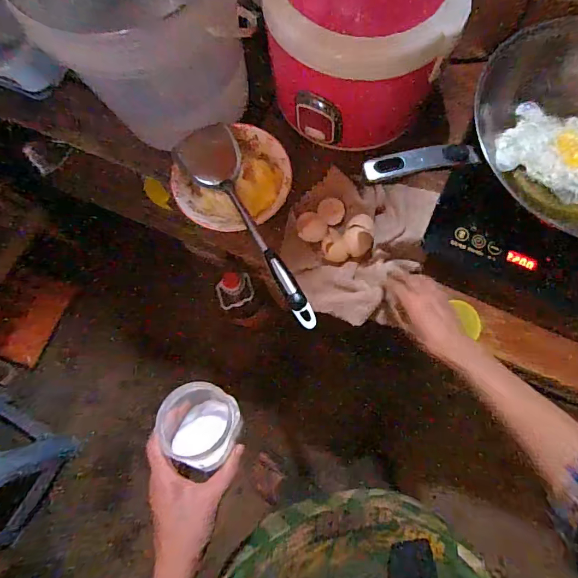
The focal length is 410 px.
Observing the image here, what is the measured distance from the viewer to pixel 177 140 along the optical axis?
23.83 inches

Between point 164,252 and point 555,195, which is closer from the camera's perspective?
point 164,252

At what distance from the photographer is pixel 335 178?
0.617 meters

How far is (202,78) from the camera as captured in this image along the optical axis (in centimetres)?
59.8

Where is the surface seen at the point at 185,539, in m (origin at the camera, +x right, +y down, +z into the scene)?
(-0.090, 0.221, 0.394)

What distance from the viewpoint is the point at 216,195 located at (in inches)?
24.76

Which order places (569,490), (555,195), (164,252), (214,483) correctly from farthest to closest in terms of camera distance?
(555,195), (164,252), (214,483), (569,490)

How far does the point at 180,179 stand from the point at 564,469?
1.885ft

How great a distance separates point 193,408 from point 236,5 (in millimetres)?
559

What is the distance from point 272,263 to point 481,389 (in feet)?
0.968

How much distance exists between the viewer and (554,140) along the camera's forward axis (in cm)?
55.2

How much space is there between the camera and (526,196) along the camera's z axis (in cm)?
55.7

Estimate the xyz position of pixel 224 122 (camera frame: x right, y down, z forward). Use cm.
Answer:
(-10.1, -27.2, 64.5)

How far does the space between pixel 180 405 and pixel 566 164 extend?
23.91 inches

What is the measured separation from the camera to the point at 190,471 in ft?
1.344

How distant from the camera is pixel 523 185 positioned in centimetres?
55.7

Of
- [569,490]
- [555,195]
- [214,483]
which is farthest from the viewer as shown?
[555,195]

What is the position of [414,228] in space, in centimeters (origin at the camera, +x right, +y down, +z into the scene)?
(19.6, -9.8, 61.2)

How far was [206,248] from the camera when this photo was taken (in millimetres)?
537

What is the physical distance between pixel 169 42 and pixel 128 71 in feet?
0.227

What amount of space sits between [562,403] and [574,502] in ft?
1.083

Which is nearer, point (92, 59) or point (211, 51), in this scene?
point (92, 59)

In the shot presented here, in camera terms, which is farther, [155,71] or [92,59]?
[155,71]
